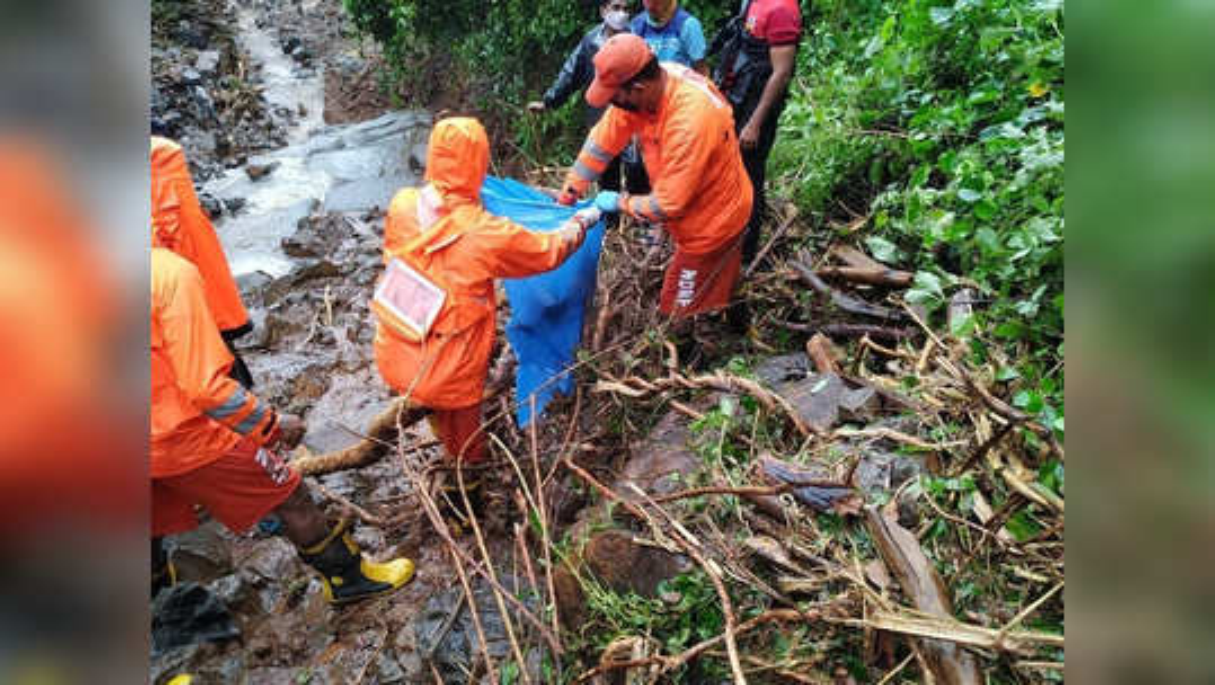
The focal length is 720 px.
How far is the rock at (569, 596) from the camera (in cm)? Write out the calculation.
Edges: (563, 563), (572, 630)
Real size: about 24.3 cm
Apparent size = sqrt((572 - 563)^2 + (630 - 563)^2) = 68 px
Depth = focal length * real size / apparent size = 720 * 24.3 / 68 = 257.3 cm
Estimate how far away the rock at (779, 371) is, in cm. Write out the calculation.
Edges: (755, 376), (810, 361)
Real size: about 26.8 cm
Apparent size = sqrt((810 - 755)^2 + (376 - 361)^2) = 57 px
Depth = focal length * real size / apparent size = 720 * 26.8 / 57 = 338.5 cm
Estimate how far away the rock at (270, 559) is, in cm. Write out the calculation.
Edges: (242, 561), (298, 561)
Real size: about 27.5 cm
Apparent size = 298 - 242 = 56 px
Depth = focal length * real size / apparent size = 720 * 27.5 / 56 = 353.6 cm
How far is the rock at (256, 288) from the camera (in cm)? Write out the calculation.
Edges: (238, 288), (273, 278)
Real size: about 32.0 cm
Apparent size = sqrt((273 - 238)^2 + (288 - 278)^2) = 36 px
Depth = focal length * real size / apparent size = 720 * 32.0 / 36 = 640.0 cm
